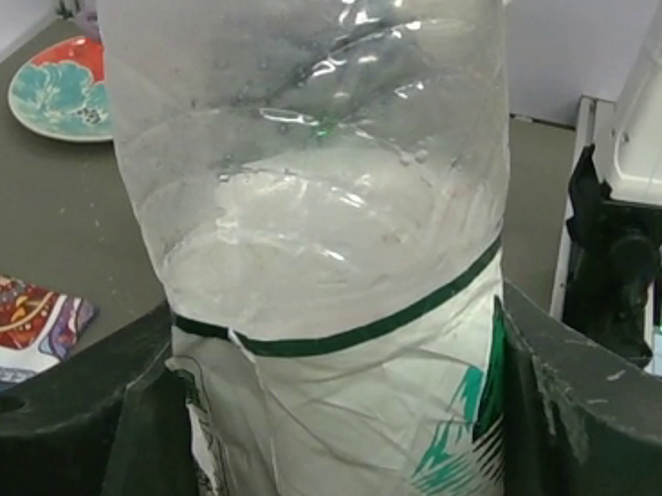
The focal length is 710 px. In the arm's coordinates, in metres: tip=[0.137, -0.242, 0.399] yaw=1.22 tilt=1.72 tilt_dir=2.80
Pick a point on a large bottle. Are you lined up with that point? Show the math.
Large bottle: pixel (302, 11)
Going straight down, the gripper lands at: (349, 274)
Offset right in the picture ≈ -0.006 m
Offset up in the picture ≈ -0.027 m (measured in the arm's xy plane; from this camera angle, the point appears above the landing spot)
Picture right, in the arm's axes = (cos(yaw), sin(yaw)) = (cos(1.22), sin(1.22)) = (0.344, 0.939)
Picture up, in the arm's axes = (-sin(yaw), cos(yaw)) = (-0.939, 0.344)
Move = offset right × picture right + offset up × picture up = -0.006 × (0.344, 0.939) + (-0.027) × (-0.939, 0.344) = (0.023, -0.015) m
Goal = tip + move = (0.137, -0.242) + (0.023, -0.015) = (0.160, -0.257) m
Distance to move = √(0.023² + (-0.015)²) = 0.027 m
Lined up (within 0.02 m)? 0.027 ≥ 0.02, so no
